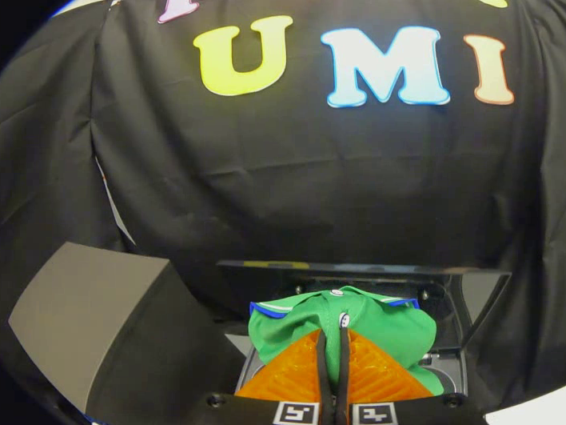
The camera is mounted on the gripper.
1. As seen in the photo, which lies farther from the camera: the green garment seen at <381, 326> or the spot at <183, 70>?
The spot at <183, 70>
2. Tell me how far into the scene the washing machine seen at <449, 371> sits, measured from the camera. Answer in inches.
10.9 inches
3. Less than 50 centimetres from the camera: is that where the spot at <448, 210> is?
Nope
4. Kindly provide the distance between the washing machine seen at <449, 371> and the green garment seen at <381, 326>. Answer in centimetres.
32.5 centimetres
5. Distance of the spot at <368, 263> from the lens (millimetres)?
883 millimetres
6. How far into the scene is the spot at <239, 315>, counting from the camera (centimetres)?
119.6 centimetres
